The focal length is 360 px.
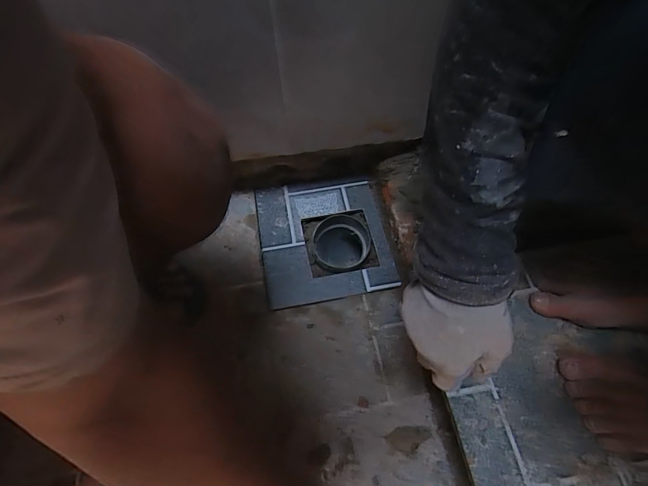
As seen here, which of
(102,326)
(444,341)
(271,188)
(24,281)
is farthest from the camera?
(271,188)

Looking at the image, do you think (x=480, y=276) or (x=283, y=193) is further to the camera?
(x=283, y=193)

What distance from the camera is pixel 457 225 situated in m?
0.265

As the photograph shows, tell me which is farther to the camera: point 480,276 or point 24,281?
point 480,276

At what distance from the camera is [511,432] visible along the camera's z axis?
39.5cm

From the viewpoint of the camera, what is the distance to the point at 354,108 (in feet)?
1.613

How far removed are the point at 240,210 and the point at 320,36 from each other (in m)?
0.323

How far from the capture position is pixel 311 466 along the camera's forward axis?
0.447 metres

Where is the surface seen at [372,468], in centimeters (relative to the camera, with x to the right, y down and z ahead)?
(6.1, 28.2, 44.9)

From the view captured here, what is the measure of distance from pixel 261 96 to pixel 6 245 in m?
0.375

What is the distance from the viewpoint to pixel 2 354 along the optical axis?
148 millimetres

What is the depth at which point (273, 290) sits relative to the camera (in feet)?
1.821

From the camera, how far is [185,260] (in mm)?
551

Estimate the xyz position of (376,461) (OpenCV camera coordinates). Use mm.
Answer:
(66, 275, 452)

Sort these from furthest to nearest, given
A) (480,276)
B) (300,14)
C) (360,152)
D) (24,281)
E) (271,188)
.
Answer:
(271,188) > (360,152) > (300,14) > (480,276) > (24,281)

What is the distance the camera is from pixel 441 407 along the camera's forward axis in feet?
1.569

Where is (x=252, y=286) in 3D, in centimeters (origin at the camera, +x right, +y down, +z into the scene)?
(-11.0, 6.8, 55.7)

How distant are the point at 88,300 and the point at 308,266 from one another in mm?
425

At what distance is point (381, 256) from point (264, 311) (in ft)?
0.672

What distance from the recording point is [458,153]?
0.827 ft

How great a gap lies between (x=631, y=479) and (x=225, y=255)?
568mm

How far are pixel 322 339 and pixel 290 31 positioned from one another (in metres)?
0.393

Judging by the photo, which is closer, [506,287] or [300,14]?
[506,287]
